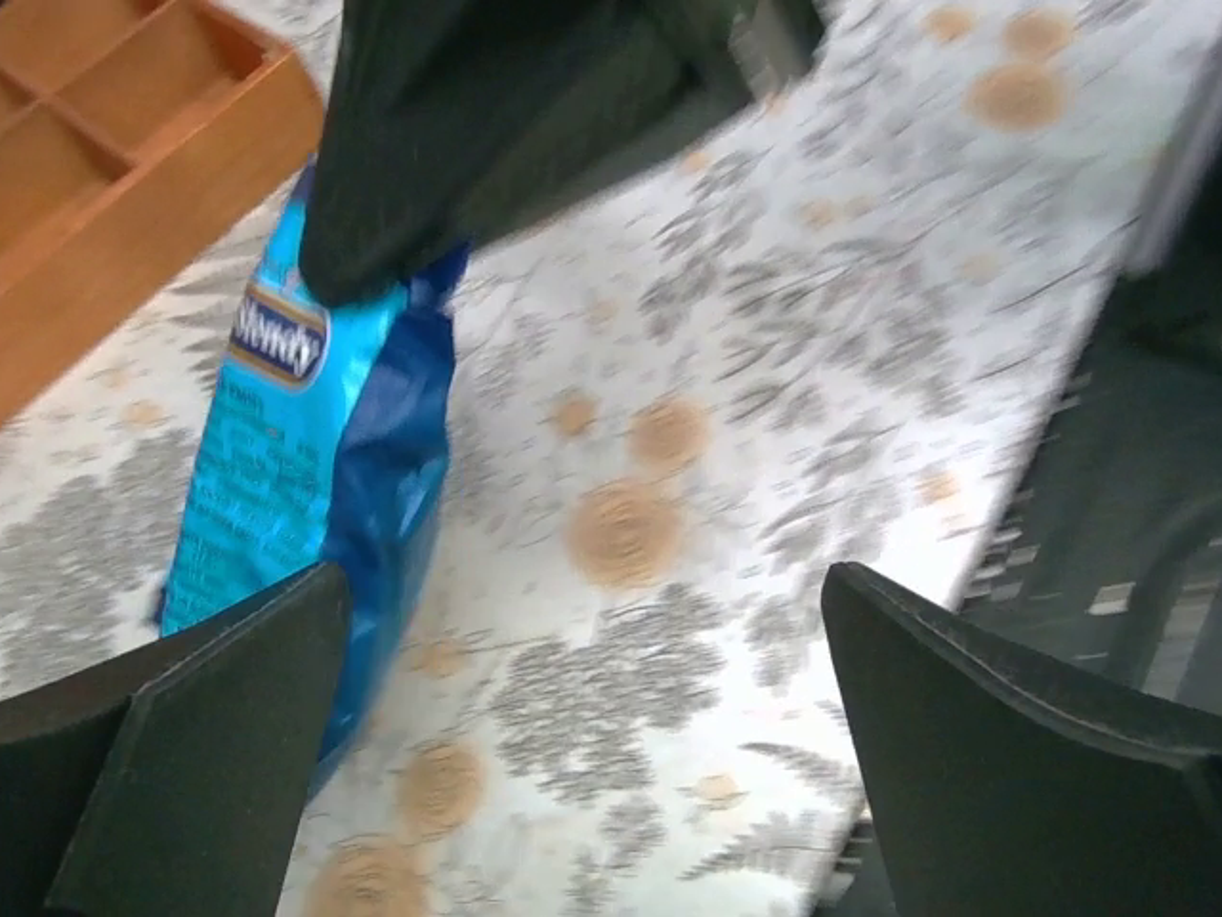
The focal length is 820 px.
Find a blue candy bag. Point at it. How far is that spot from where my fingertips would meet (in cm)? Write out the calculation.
Where the fingertips would meet: pixel (589, 571), depth ~ 14.9 cm
Blue candy bag: pixel (319, 469), depth ~ 15.2 cm
Ahead = object depth - fingertip depth = 15.2 - 14.9 = 0.3 cm
Right of the fingertips ~ -5.0 cm
Down from the fingertips ~ -1.9 cm
Straight-line distance = sqrt(ahead**2 + right**2 + down**2) = sqrt(0.3**2 + (-5.0)**2 + (-1.9)**2) = 5.4 cm
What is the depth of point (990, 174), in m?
0.34
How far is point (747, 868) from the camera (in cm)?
24.3
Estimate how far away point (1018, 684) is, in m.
0.09
